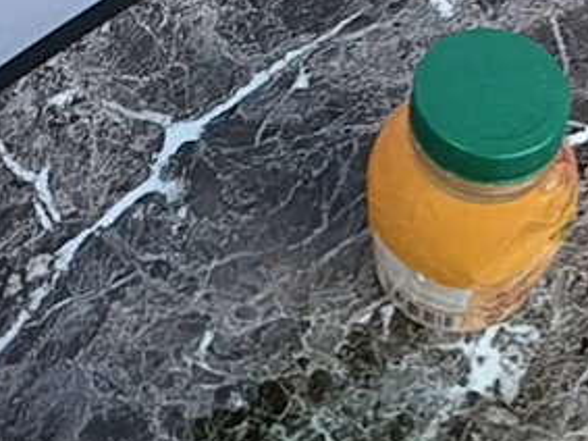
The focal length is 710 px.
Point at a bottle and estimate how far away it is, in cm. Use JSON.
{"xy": [474, 167], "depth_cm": 16.4}
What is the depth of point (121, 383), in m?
0.269
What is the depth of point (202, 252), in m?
0.285
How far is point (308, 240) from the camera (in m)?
0.283
